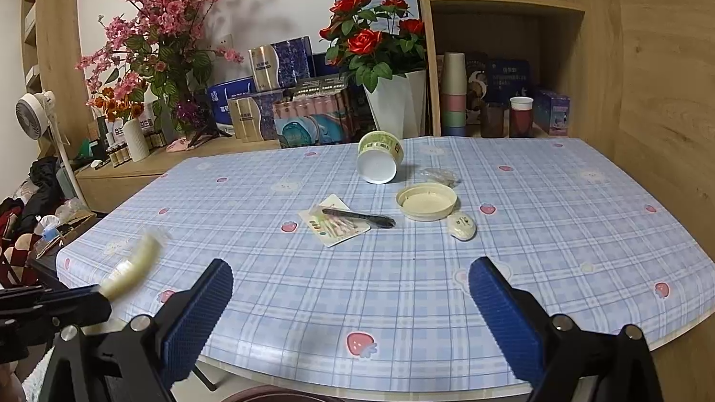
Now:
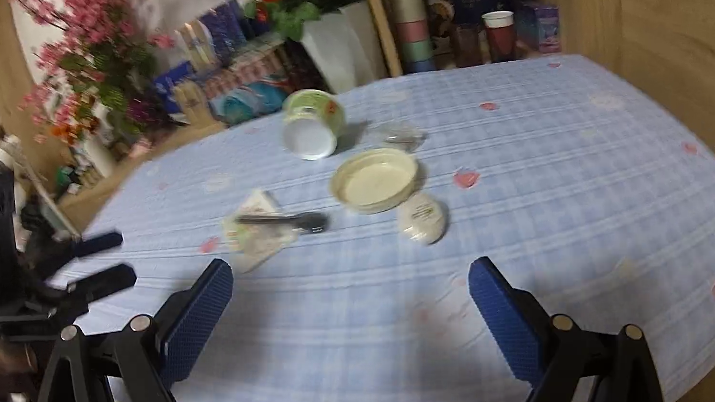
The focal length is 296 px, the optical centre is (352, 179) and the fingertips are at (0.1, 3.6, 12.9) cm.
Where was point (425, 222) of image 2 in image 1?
[464, 227]
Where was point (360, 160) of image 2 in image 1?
[415, 188]
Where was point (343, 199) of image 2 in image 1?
[404, 210]
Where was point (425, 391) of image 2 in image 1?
[468, 315]
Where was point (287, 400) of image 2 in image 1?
[372, 323]
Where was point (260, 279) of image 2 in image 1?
[342, 251]
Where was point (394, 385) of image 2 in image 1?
[447, 312]
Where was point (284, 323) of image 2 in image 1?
[364, 278]
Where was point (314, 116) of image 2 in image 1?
[387, 151]
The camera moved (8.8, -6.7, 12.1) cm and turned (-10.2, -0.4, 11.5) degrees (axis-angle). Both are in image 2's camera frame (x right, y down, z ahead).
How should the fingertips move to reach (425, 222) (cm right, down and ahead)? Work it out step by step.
Match in image 1: (464, 227)
Lens distortion: small
Corrected for the turn = (464, 227) rotated by (10.2, 0.4, -11.5) degrees = (468, 151)
Shift in y = 151 − 222 = -71 px
Pixels from centre = 151 − 179 = -28 px
Depth = (focal length × move down − pixels from centre × move ahead) ÷ shift = (296 × (-6.7) − (-28) × 12.1) ÷ (-71) = (-1983.2 − (-338.8)) ÷ (-71) = -1644.4 ÷ (-71) = 23.2 cm
Right of the camera ≈ 5.9 cm
Down from the camera ≈ 3.5 cm
From the fingertips = (right, down, depth) − fingertips = (5.9, 3.5, 23.2) − (0.1, 3.6, 12.9) = (5.8, -0.1, 10.3) cm
Between the fingers? no
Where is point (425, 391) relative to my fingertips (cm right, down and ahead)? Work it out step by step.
Match in image 1: (468, 315)
Lens distortion: too large to triangulate
Estimated depth ≈ 14.0 cm
Right of the camera ≈ 4.4 cm
Down from the camera ≈ 12.8 cm
From the fingertips = (right, down, depth) − fingertips = (4.4, 12.8, 14.0) − (0.1, 3.6, 12.9) = (4.3, 9.2, 1.1) cm
Between the fingers? no
